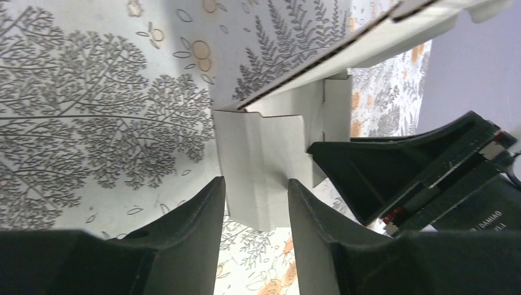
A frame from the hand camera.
- Determine the axial distance between the fingertips and the paper box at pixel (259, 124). Report lengths in metres. Leave out the unit.
= 0.010
- Can you confirm the jaws are lined up with the paper box to within 0.02 m?
= No
